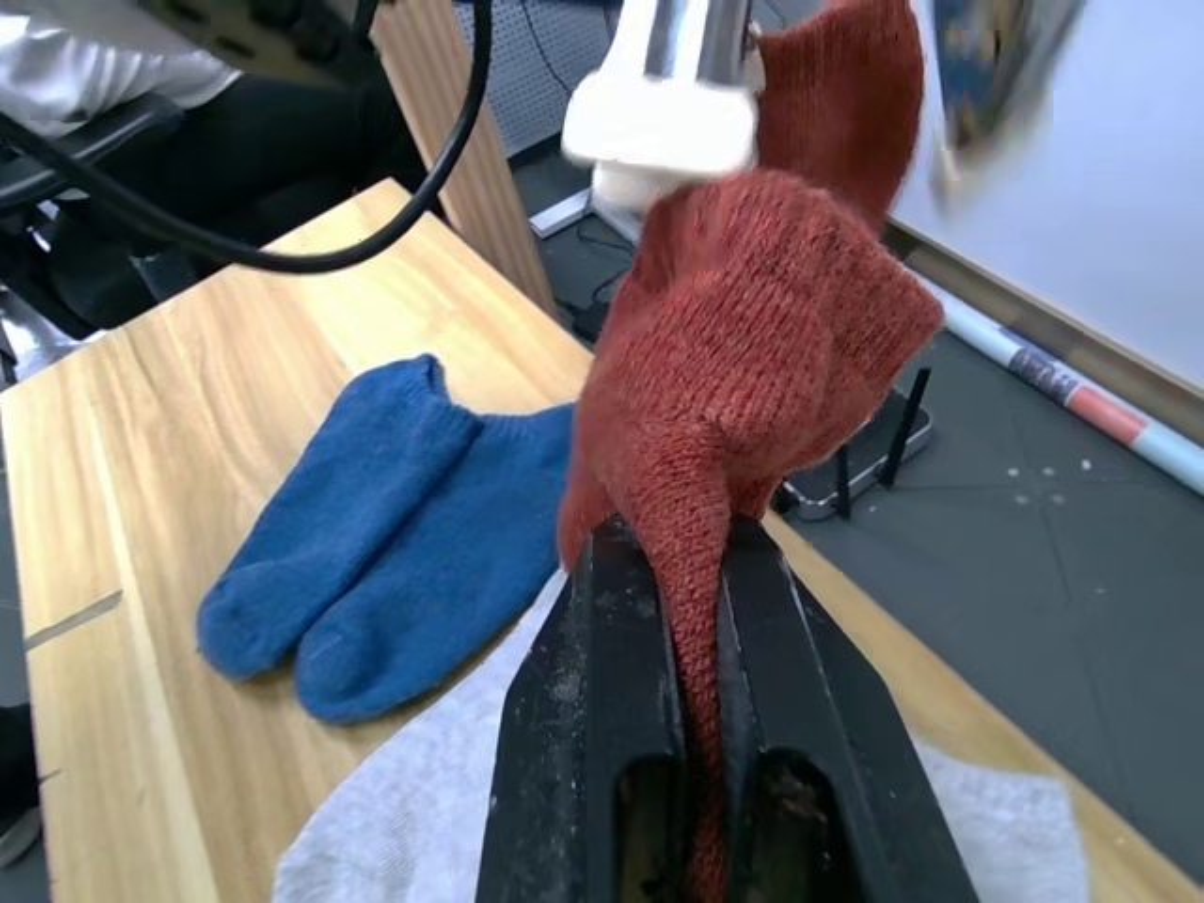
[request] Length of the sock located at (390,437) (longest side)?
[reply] I make the sock located at (390,437) about 16.6 cm.
